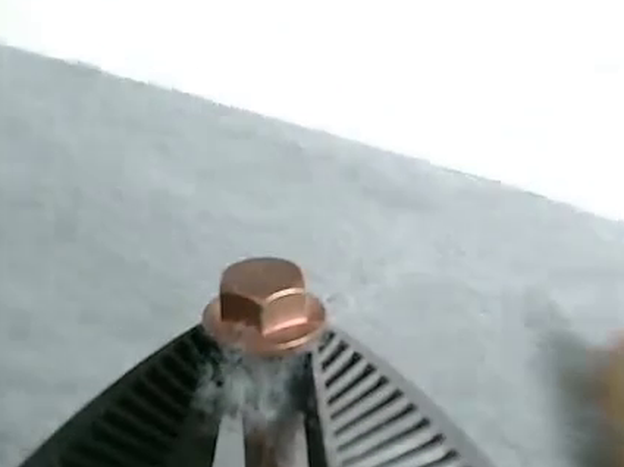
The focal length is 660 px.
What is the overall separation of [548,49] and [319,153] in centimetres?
17.4

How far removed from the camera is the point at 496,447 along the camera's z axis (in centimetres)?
33.0

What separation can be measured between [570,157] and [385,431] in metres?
0.49

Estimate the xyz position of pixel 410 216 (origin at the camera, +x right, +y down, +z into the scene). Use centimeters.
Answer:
(7.1, -1.2, 48.6)

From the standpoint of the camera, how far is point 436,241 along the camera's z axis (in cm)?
47.2

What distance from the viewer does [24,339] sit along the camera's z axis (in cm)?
26.7

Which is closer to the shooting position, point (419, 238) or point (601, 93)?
point (419, 238)

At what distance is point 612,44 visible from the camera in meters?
0.48

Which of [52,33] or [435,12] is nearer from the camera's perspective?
[52,33]

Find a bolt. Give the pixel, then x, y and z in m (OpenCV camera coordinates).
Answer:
(262, 304), at (-0.008, 0.012, 0.107)

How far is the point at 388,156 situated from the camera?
0.50m

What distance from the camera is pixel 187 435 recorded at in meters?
0.10

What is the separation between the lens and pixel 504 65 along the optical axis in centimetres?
47.8

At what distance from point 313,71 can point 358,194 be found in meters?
0.09

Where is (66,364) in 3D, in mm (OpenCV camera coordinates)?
(-100, 54, 266)

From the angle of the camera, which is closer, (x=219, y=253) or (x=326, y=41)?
(x=219, y=253)

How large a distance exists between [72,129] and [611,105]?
389 millimetres

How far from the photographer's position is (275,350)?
0.353ft
